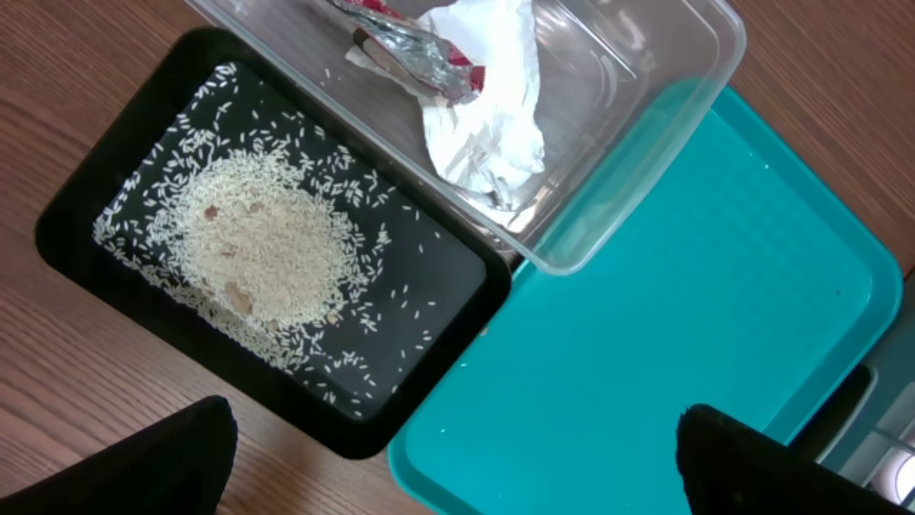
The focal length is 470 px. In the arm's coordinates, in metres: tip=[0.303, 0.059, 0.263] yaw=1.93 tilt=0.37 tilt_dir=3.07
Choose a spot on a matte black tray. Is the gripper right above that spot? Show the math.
Matte black tray: pixel (358, 437)
Where the gripper would land: (402, 259)
Gap right in the picture: about -0.036 m
Gap up in the picture: about -0.144 m
Picture right, in the arm's axes = (cos(yaw), sin(yaw)) = (cos(1.93), sin(1.93)) = (-0.352, 0.936)
Picture up, in the arm's axes = (-sin(yaw), cos(yaw)) = (-0.936, -0.352)
Move = gap right * picture right + gap up * picture up = -0.036 * (-0.352, 0.936) + (-0.144) * (-0.936, -0.352) = (0.147, 0.017) m
Goal = tip + move = (0.303, 0.059) + (0.147, 0.017) = (0.450, 0.076) m
Length of the move = sqrt(0.147^2 + 0.017^2) = 0.148 m
Lined up (within 0.02 m)? 0.148 >= 0.02, so no
